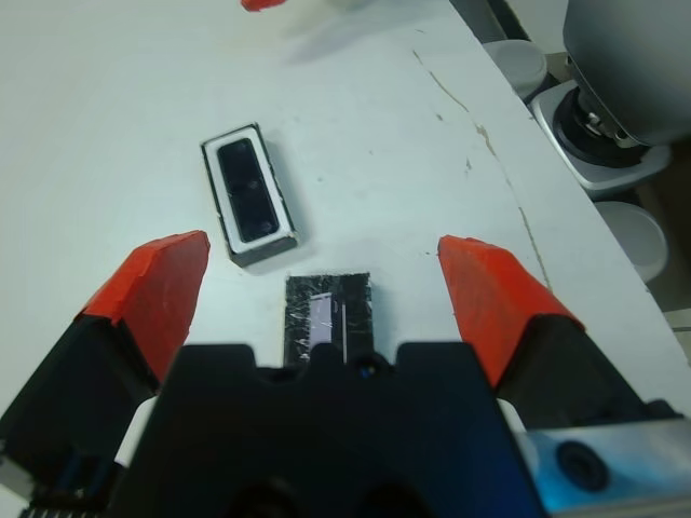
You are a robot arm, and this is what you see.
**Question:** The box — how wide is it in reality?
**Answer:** Approx. 4.8 centimeters

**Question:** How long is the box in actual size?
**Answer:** Approx. 10.6 centimeters

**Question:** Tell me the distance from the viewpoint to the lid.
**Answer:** Approx. 21.5 centimeters

